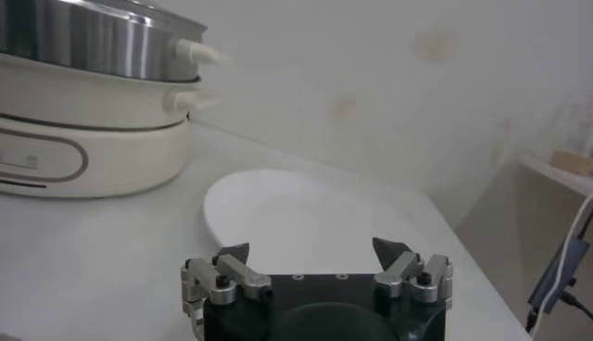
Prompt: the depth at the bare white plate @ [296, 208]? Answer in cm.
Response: roughly 47.8 cm

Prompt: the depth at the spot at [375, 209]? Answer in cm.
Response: roughly 53.4 cm

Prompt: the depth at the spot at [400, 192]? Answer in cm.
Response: roughly 72.7 cm

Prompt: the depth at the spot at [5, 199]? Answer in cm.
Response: roughly 32.6 cm

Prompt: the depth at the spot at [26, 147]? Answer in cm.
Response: roughly 30.8 cm

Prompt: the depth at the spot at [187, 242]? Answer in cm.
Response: roughly 34.0 cm

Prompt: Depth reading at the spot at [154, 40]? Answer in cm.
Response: roughly 33.1 cm

